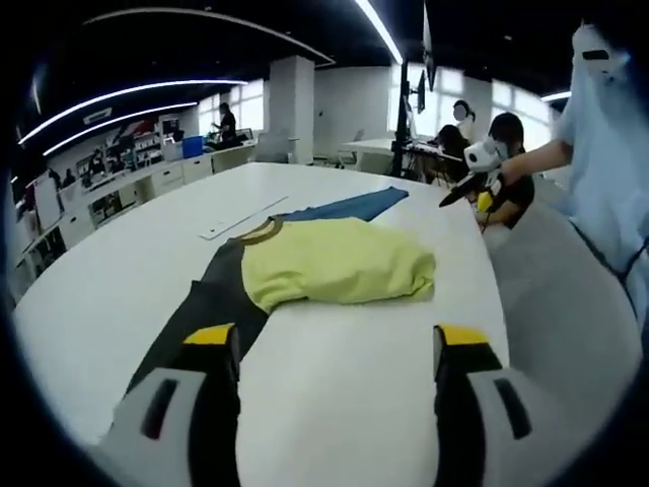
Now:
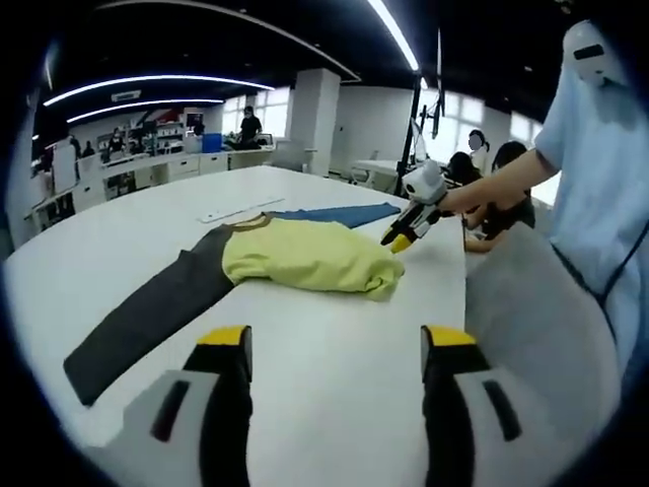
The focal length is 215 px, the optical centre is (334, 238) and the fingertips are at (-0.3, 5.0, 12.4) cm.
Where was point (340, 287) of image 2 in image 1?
[387, 295]
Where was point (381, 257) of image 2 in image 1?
[420, 251]
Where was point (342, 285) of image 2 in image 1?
[389, 292]
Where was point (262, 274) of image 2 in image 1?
[298, 295]
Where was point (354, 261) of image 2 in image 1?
[395, 262]
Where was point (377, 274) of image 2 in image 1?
[419, 272]
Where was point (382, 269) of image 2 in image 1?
[424, 266]
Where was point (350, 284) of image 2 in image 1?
[397, 289]
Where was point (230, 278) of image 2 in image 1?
[261, 307]
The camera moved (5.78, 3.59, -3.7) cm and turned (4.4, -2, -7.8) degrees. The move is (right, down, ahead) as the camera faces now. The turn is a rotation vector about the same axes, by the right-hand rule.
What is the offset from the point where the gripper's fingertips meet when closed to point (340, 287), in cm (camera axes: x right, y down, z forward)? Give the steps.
Match in image 1: (387, 295)
Lens distortion: small
Corrected for the turn = (387, 295) rotated by (-4.4, 2, 7.8) degrees = (387, 321)
Parallax in x = 387 - 340 = 47 px
Pixels from centre = 387 - 334 = 53 px
Depth = (focal length * move right - pixels from centre * move ahead) / parallax = (215 * 5.78 - 53 * (-3.7)) / 47 = (1242.7 - (-196.1)) / 47 = 1438.8 / 47 = 30.6 cm
Right of the camera = (x - centre x) * depth / focal length = (340 - 334) * 30.6 / 215 = 0.9 cm
Down from the camera = (y - centre y) * depth / focal length = (287 - 238) * 30.6 / 215 = 7.0 cm
From the fingertips = (right, down, depth) - fingertips = (0.9, 7.0, 30.6) - (-0.3, 5.0, 12.4) = (1.2, 2.0, 18.2) cm
Between the fingers? no
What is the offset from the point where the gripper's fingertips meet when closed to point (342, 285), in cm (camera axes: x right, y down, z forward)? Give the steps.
Match in image 1: (389, 292)
Lens distortion: small
Corrected for the turn = (389, 292) rotated by (-4.4, 2, 7.8) degrees = (389, 318)
Parallax in x = 389 - 342 = 47 px
Pixels from centre = 389 - 334 = 55 px
Depth = (focal length * move right - pixels from centre * move ahead) / parallax = (215 * 5.78 - 55 * (-3.7)) / 47 = (1242.7 - (-203.5)) / 47 = 1446.2 / 47 = 30.8 cm
Right of the camera = (x - centre x) * depth / focal length = (342 - 334) * 30.8 / 215 = 1.1 cm
Down from the camera = (y - centre y) * depth / focal length = (285 - 238) * 30.8 / 215 = 6.7 cm
From the fingertips = (right, down, depth) - fingertips = (1.1, 6.7, 30.8) - (-0.3, 5.0, 12.4) = (1.4, 1.7, 18.4) cm
Between the fingers? no
